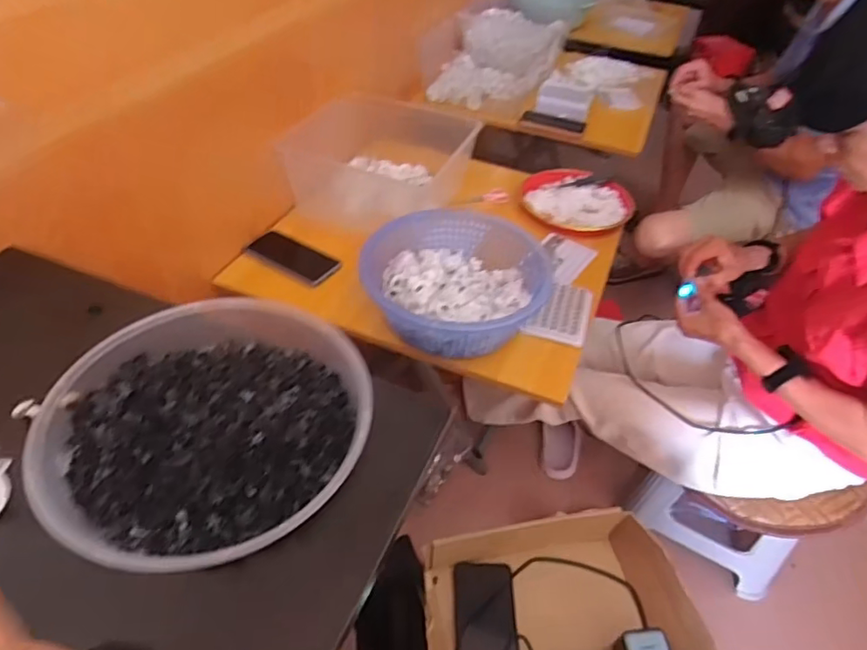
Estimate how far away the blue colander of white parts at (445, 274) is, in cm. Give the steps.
Opposite edges: (359, 280), (555, 281)
Actual size ~ 30.3 cm
Size in the image = sqrt((555 - 359)**2 + (281 - 280)**2) = 196 px
Focal length ~ 570 px
Distance = focal length * actual size / size in the image = 570 * 30.3 / 196 = 88.1 cm
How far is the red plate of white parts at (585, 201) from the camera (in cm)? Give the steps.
Opposite edges: (520, 191), (634, 213)
Actual size ~ 23.9 cm
Size in the image = sqrt((634 - 520)**2 + (213 - 191)**2) = 116 px
Distance = focal length * actual size / size in the image = 570 * 23.9 / 116 = 117.4 cm
